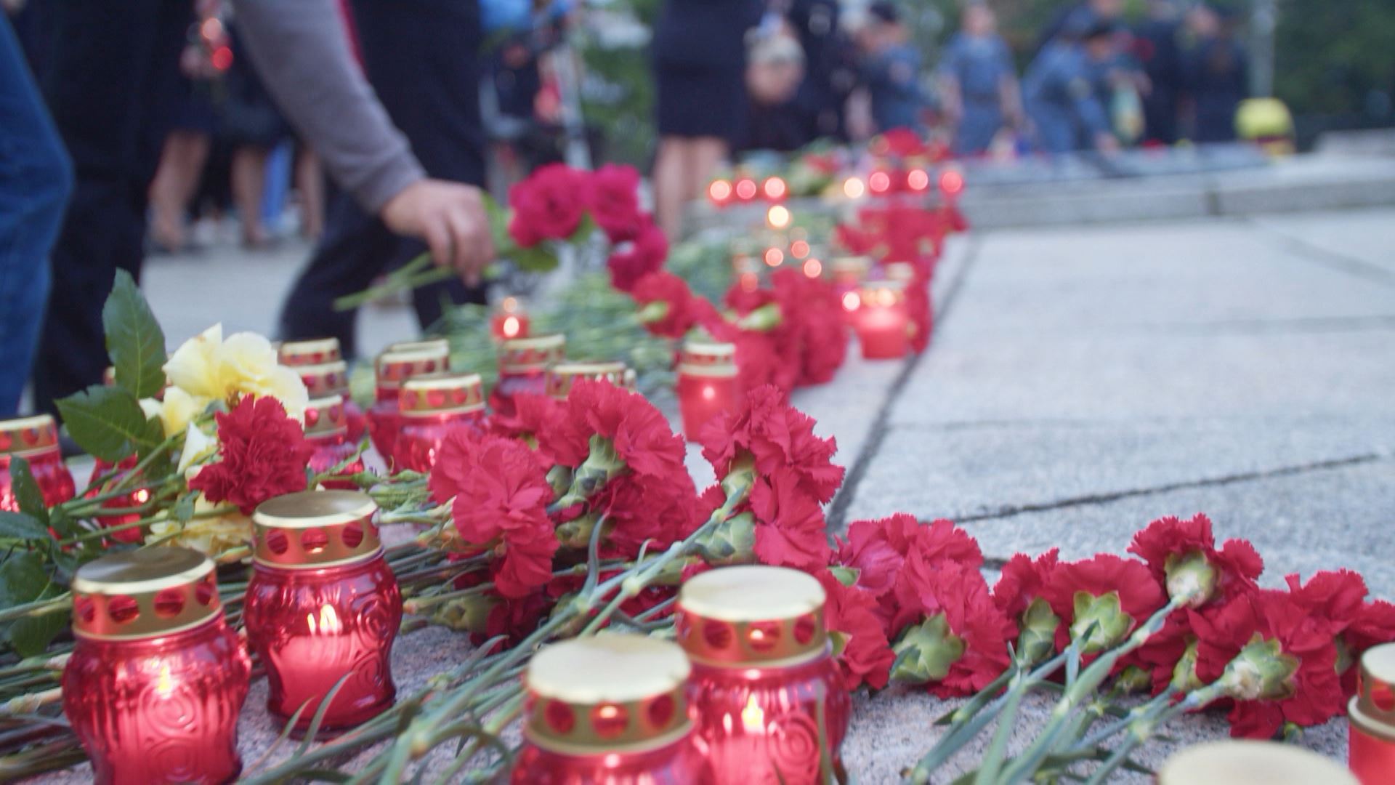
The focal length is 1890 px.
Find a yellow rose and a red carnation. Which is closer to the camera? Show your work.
Yellow rose: pixel (229, 374), depth ≈ 99.7 cm
Red carnation: pixel (498, 506), depth ≈ 84.0 cm
Depths: 84.0 < 99.7
Closer: red carnation
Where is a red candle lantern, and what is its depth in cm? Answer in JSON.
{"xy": [324, 605], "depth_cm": 87.2}
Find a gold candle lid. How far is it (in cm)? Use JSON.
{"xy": [1252, 766], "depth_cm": 68.2}
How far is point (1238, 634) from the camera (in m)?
0.835
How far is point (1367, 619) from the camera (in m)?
0.833
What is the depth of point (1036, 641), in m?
0.876
